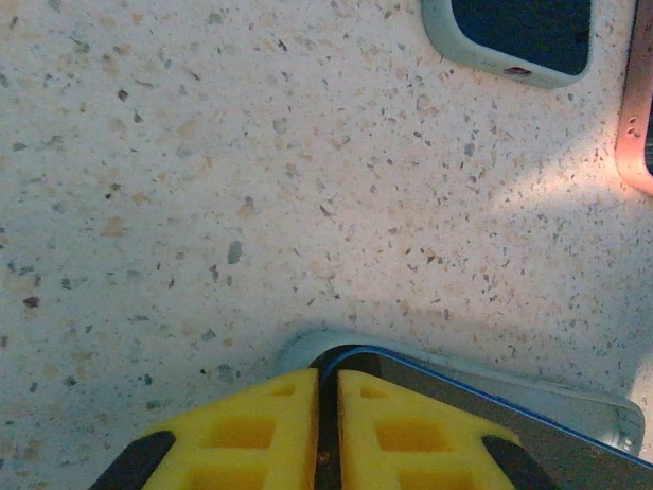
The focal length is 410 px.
Question: Which of the spot at pixel (364, 70) and the spot at pixel (584, 137) is the camera farther from?
Answer: The spot at pixel (584, 137), it's more distant.

Question: What is the distance between the camera and the spot at pixel (187, 304)?
Answer: Maybe 9.3 centimeters.

Question: Depth estimate for the spot at pixel (316, 241), please.
Answer: Around 10.8 centimeters.

Question: Could you estimate how far the spot at pixel (128, 83) is from the camera?
Answer: Looks like 8.6 centimeters.

Question: From this vantage point, how far off is the spot at pixel (309, 83)?
Answer: About 10.7 centimeters.

Question: How far is the spot at pixel (224, 56) from where the picture was taken?
Answer: Around 9.6 centimeters.

Question: Could you work out the distance between the spot at pixel (309, 83) and the spot at pixel (584, 137)?
Answer: They're about 12.5 centimeters apart.

